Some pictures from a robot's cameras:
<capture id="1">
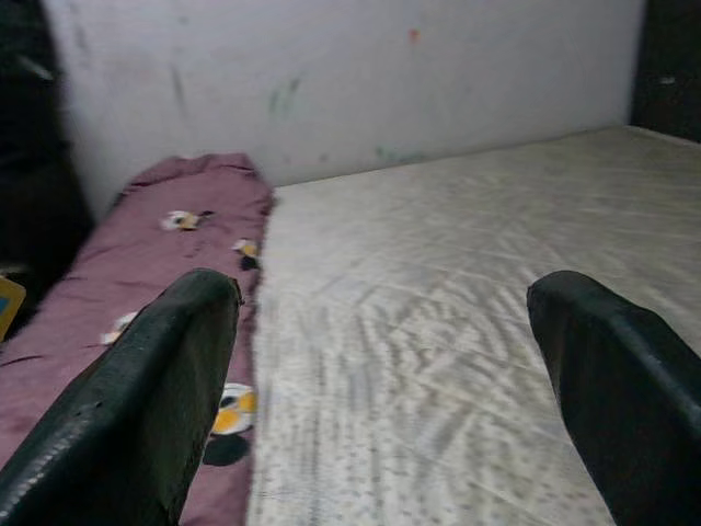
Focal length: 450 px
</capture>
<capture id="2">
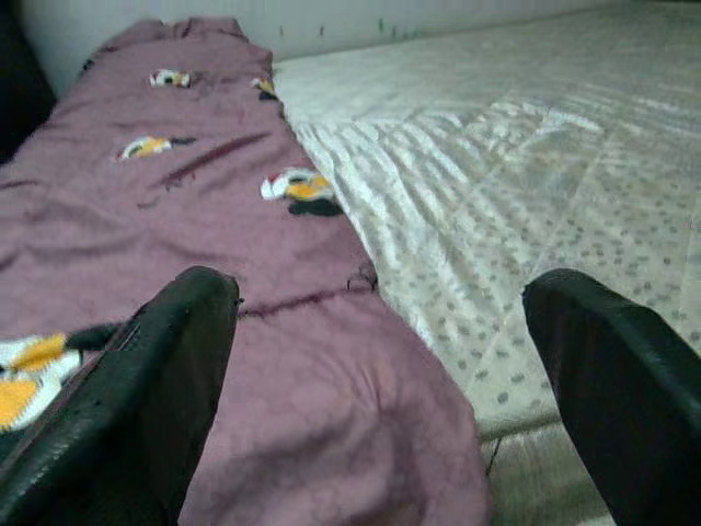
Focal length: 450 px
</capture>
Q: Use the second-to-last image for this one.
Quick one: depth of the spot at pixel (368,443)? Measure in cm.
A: I'd estimate 54.5 centimeters.
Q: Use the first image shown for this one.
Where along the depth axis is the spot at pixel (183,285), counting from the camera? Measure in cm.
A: Roughly 8.4 centimeters from the viewpoint.
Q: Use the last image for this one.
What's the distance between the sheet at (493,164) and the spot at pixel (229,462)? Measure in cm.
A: Best guess: 45.2 centimeters.
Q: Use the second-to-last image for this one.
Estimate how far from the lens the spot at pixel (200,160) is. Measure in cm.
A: Looks like 141.5 centimeters.
